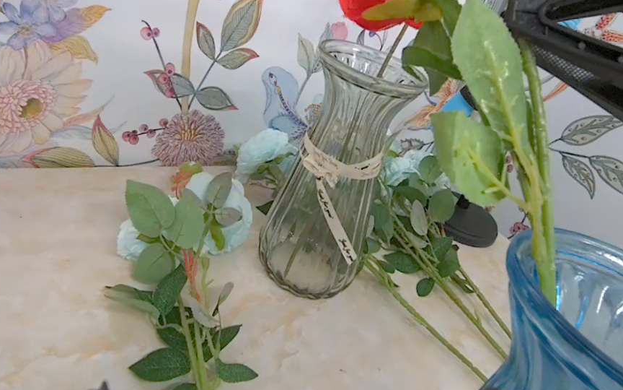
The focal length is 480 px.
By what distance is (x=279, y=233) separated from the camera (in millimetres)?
461

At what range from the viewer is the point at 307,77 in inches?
25.01

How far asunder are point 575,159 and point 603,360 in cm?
63.1

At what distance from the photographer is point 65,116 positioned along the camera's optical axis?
19.49 inches

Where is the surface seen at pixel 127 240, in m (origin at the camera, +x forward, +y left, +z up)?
(0.421, 0.161, -0.035)

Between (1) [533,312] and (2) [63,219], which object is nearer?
(1) [533,312]

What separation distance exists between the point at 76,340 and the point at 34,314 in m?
0.039

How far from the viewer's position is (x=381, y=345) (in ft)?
1.507

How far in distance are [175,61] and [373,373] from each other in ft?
1.180

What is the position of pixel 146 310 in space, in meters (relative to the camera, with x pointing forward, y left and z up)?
(0.386, 0.130, -0.082)

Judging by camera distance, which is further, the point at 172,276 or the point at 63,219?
the point at 63,219

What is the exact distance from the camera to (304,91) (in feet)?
2.118

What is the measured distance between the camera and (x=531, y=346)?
0.567ft

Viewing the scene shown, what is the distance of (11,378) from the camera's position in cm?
32.3

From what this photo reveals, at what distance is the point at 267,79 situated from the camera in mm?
604

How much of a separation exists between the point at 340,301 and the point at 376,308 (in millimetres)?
39

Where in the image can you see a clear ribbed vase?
(321,188)

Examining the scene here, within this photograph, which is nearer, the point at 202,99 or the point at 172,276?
the point at 172,276
